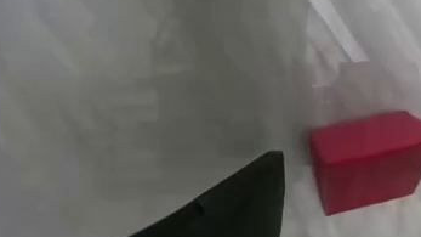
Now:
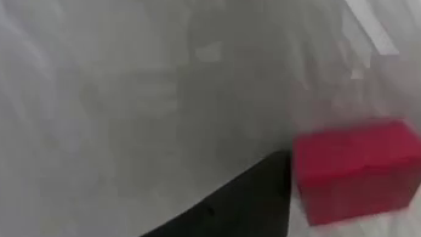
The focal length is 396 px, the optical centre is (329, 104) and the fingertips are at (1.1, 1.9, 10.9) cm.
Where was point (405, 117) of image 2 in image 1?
[409, 107]
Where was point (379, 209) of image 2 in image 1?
[389, 194]
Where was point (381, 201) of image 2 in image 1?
[392, 184]
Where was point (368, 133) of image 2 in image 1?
[376, 123]
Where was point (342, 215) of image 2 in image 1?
[356, 201]
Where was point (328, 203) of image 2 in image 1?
[345, 187]
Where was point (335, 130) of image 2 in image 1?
[345, 121]
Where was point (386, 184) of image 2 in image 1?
[398, 167]
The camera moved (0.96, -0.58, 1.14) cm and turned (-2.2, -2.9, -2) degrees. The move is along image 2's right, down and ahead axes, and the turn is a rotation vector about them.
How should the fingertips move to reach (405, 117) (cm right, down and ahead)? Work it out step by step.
Same point in image 1: (409, 107)
Lens distortion: small
Corrected for the turn = (409, 107) rotated by (2.2, 2.9, 2) degrees = (430, 95)
Shift in x = 430 − 405 = 25 px
Pixels from centre = 430 − 329 = 101 px
Depth = (focal length × move right − pixels from centre × move ahead) / shift = (396 × 0.96 − 101 × 1.14) / 25 = (380.16 − 115.14) / 25 = 265.02 / 25 = 10.6 cm
Right of the camera = (x − centre x) × depth / focal length = (405 − 329) × 10.6 / 396 = 2.0 cm
Down from the camera = (y − centre y) × depth / focal length = (117 − 104) × 10.6 / 396 = 0.3 cm
From the fingertips = (right, down, depth) − fingertips = (2.0, 0.3, 10.6) − (1.1, 1.9, 10.9) = (0.9, -1.6, -0.3) cm
Would closing now pinch that exact spot? maybe
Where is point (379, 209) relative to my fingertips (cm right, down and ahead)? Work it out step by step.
Same point in image 1: (389, 194)
Lens distortion: small
Corrected for the turn = (389, 194) rotated by (2.2, 2.9, 2) degrees = (406, 181)
Shift in y = 181 − 209 = -28 px
Pixels from centre = 181 − 104 = 77 px
Depth = (focal length × move down − pixels from centre × move ahead) / shift = (396 × (-0.58) − 77 × 1.14) / (-28) = (-229.68 − 87.78) / (-28) = -317.46 / (-28) = 11.3 cm
Right of the camera = (x − centre x) × depth / focal length = (379 − 329) × 11.3 / 396 = 1.4 cm
Down from the camera = (y − centre y) × depth / focal length = (209 − 104) × 11.3 / 396 = 3.0 cm
From the fingertips = (right, down, depth) − fingertips = (1.4, 3.0, 11.3) − (1.1, 1.9, 10.9) = (0.3, 1.1, 0.4) cm
Would closing now pinch that exact spot? maybe
